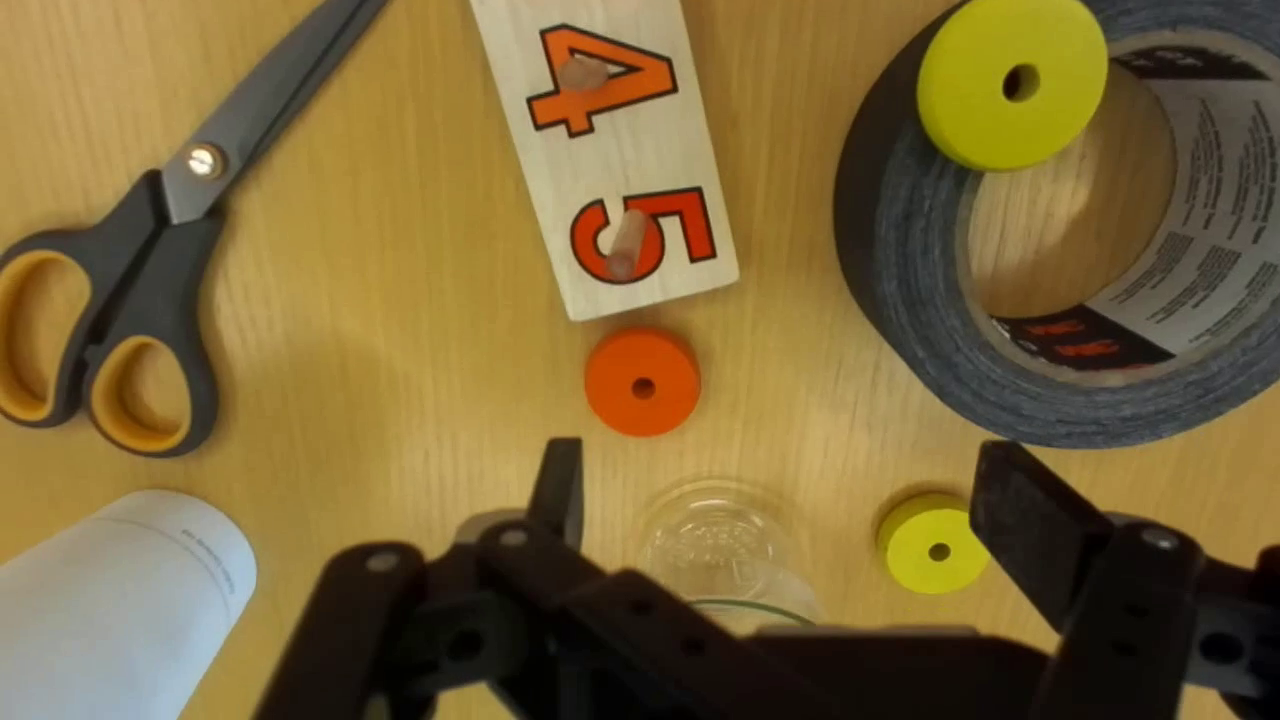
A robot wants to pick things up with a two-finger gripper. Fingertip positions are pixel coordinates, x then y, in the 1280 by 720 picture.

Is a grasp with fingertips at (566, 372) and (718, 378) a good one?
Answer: Yes

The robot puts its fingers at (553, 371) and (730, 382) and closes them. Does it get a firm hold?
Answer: Yes

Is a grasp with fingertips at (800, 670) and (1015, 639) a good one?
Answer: No

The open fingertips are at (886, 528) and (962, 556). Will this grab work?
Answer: No

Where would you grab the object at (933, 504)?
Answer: [[853, 572], [987, 511]]

